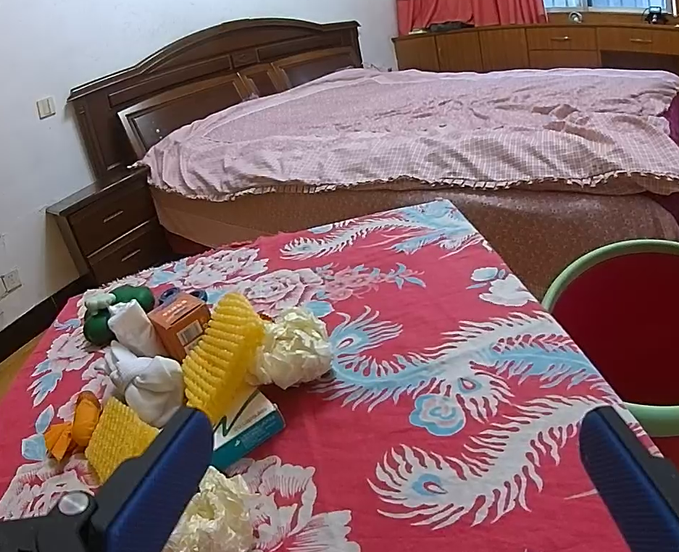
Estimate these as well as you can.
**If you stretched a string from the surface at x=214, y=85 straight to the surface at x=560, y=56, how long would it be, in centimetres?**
approx 225.4 centimetres

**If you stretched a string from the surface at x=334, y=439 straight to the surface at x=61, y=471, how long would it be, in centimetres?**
approx 23.1 centimetres

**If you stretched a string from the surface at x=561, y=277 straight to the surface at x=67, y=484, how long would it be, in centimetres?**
approx 48.0 centimetres

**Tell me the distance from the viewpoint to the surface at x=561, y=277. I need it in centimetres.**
40.2 centimetres.

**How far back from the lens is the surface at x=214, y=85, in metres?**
2.226 metres.

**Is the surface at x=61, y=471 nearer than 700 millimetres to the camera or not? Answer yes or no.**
yes

